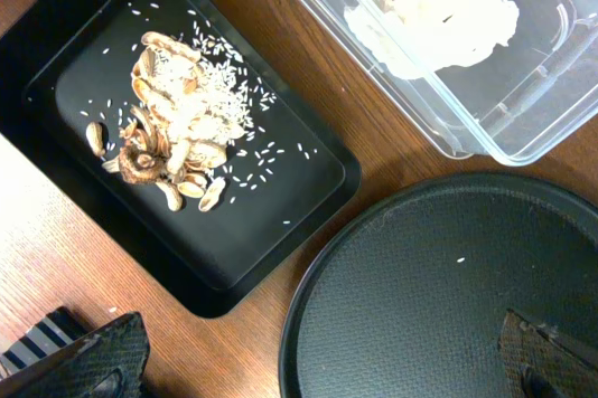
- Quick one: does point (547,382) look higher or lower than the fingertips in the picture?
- lower
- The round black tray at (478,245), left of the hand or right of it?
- right
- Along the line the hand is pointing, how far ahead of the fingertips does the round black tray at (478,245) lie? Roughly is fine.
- 0.22 meters
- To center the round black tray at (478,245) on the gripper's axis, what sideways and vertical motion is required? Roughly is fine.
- right: 0.14 meters, down: 0.12 meters
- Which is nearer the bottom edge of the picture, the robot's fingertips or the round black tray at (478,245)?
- the robot's fingertips
